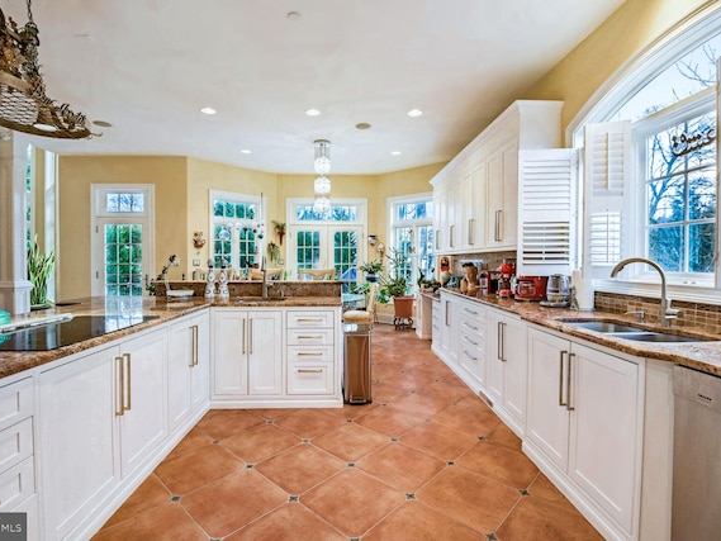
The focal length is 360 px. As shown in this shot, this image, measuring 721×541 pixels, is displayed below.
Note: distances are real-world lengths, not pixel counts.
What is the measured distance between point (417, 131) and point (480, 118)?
0.82m

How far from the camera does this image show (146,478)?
78.7 inches

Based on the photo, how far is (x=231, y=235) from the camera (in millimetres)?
6713

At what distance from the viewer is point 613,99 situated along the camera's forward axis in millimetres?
2610

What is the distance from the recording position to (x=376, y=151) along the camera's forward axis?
5.79 metres

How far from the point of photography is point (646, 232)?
245cm

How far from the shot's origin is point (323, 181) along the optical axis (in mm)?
4973

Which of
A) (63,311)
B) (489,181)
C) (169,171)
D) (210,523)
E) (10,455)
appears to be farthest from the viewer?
(169,171)

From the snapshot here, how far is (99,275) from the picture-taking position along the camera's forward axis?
5.90 meters

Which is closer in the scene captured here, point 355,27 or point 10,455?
point 10,455

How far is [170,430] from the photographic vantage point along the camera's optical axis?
229 cm

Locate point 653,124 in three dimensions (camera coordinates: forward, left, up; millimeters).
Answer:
(2359, -1849, 925)

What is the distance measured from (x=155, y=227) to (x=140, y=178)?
86 centimetres

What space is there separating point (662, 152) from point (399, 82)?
2.19 metres

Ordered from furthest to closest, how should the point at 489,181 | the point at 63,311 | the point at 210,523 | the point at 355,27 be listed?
1. the point at 489,181
2. the point at 355,27
3. the point at 63,311
4. the point at 210,523

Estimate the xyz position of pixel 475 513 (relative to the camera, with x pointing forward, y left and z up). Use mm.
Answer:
(1810, -569, -1209)

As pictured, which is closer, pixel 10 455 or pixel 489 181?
pixel 10 455

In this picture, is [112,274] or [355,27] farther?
[112,274]

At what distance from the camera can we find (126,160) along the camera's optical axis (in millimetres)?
5812

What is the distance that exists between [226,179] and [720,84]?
6.39 metres

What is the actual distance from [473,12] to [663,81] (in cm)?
127

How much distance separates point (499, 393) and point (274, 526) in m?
1.97

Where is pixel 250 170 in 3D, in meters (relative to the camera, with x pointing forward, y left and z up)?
(6.88, 2.16, 1.95)
